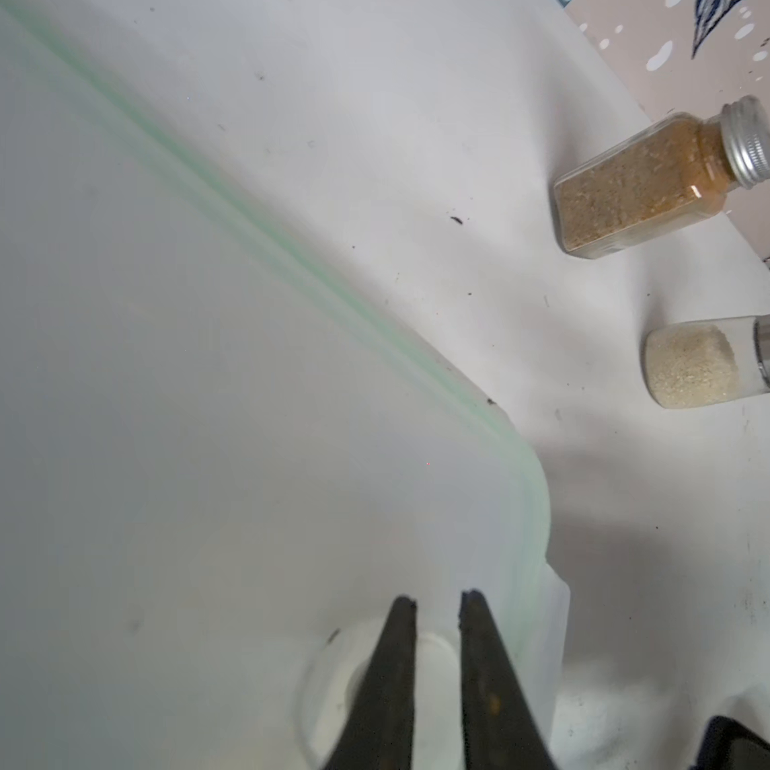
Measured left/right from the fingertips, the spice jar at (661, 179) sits 128 millimetres to the right.
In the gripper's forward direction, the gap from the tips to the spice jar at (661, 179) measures 204 millimetres.
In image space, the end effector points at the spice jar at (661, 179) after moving up.
